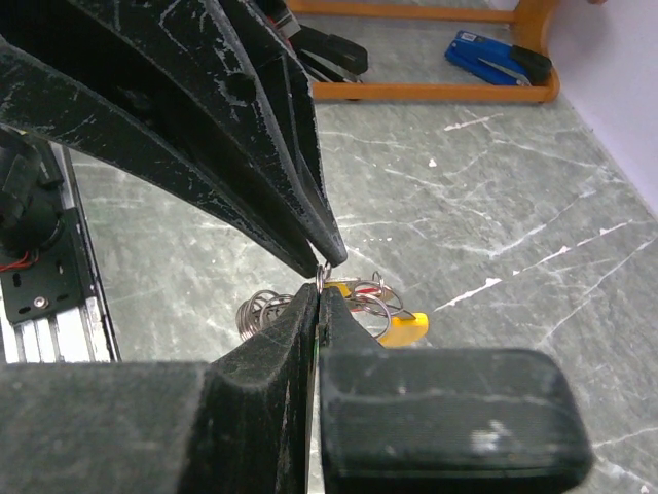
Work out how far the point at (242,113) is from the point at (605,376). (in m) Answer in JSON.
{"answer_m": 0.530}

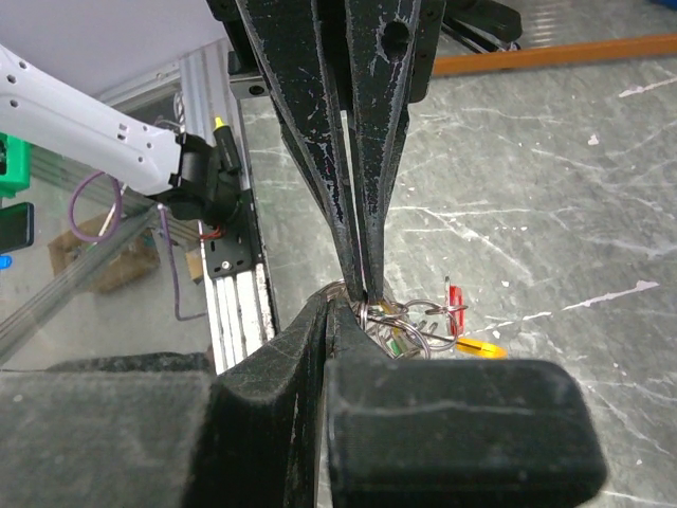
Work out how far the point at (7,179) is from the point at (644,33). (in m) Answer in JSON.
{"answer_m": 0.944}

